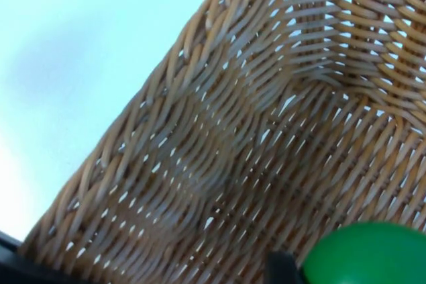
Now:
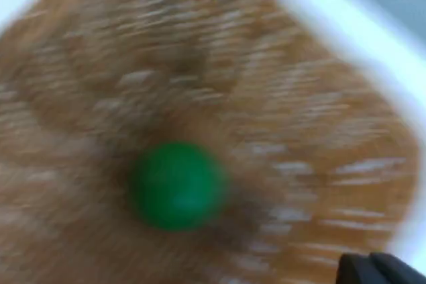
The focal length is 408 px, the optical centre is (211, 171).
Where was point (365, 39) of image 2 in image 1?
out of view
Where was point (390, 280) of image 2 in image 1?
on the gripper
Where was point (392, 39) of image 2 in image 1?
out of view
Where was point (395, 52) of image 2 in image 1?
out of view
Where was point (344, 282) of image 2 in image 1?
on the gripper
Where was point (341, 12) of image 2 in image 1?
out of view
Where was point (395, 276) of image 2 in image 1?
on the gripper
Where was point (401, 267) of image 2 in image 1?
on the gripper
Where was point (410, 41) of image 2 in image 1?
out of view
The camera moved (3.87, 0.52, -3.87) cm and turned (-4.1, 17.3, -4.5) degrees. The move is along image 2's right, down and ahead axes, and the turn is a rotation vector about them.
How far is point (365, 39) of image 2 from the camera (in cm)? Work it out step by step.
In image 1: out of view, so can't triangulate
Estimated depth: about 35.8 cm
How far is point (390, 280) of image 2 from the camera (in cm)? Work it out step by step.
In image 1: it moves with the camera, so can't triangulate
Estimated depth: about 10.3 cm
